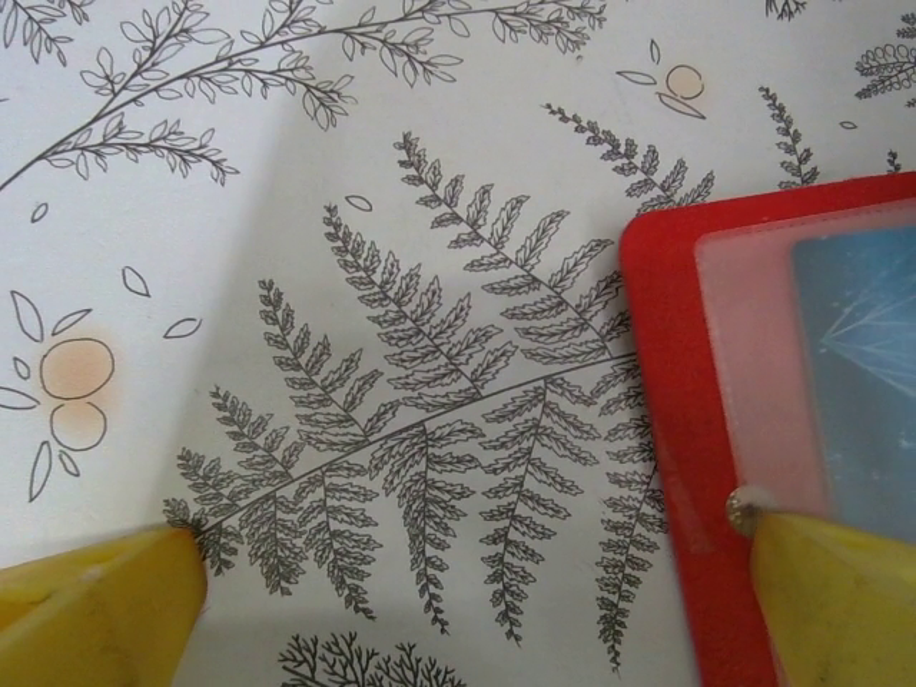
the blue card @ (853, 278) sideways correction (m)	0.067 right
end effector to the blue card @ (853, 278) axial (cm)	2.3
